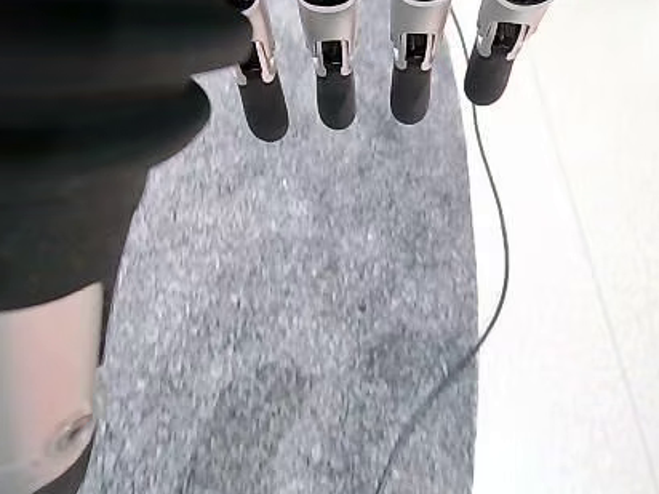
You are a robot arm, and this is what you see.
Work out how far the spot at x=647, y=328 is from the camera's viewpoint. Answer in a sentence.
Its depth is about 27.3 inches.
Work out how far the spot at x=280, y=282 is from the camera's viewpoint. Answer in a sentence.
Its depth is about 23.5 inches.
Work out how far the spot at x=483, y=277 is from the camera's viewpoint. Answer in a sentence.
Its depth is about 26.2 inches.
